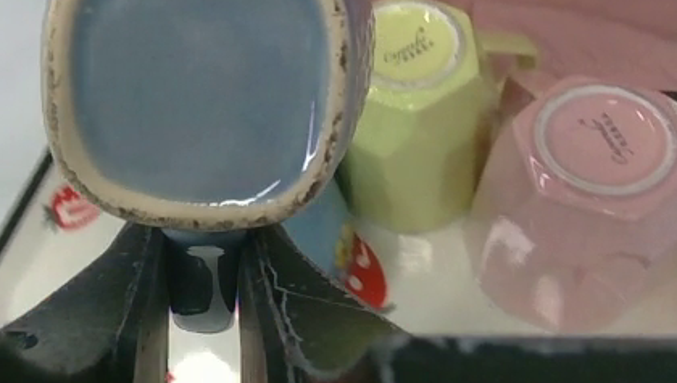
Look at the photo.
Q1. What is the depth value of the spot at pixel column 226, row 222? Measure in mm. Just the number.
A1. 101

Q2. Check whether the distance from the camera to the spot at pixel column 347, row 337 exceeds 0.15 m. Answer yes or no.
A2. No

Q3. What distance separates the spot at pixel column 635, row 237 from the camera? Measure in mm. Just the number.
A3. 272

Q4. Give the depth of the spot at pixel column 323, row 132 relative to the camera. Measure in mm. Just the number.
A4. 98

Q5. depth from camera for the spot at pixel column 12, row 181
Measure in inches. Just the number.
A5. 16.5

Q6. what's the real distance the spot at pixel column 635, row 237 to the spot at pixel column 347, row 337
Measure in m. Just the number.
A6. 0.219

